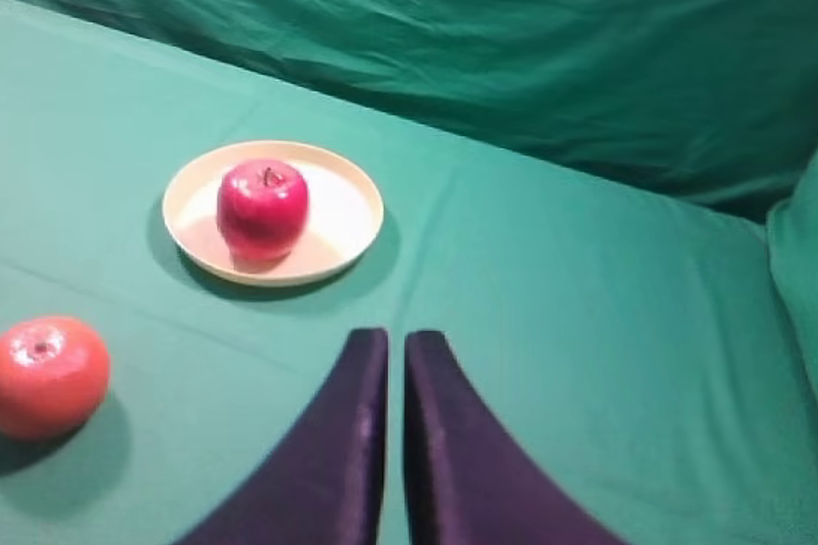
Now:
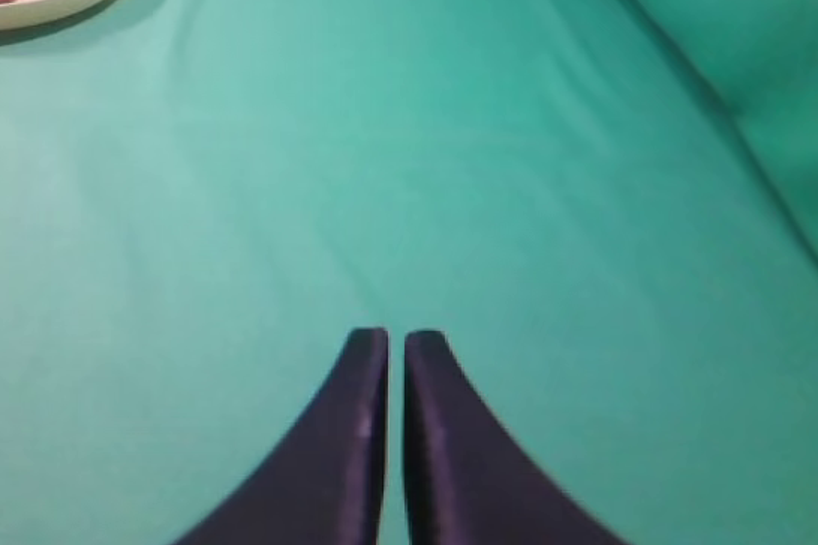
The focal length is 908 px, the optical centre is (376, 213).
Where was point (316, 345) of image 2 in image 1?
out of view
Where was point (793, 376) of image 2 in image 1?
out of view
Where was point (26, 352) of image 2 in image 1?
out of view
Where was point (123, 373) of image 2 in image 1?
out of view
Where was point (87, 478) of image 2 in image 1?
out of view
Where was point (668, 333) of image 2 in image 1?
out of view
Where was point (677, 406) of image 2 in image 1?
out of view
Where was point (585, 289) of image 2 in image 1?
out of view
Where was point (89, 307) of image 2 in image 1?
out of view
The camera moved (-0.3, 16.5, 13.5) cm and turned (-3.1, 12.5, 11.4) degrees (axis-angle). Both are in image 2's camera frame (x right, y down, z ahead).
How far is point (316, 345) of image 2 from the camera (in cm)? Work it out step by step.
Match in image 1: out of view, so can't triangulate
Depth ≈ 30.8 cm
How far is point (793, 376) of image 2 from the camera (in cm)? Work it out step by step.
Match in image 1: out of view, so can't triangulate
Depth ≈ 33.2 cm
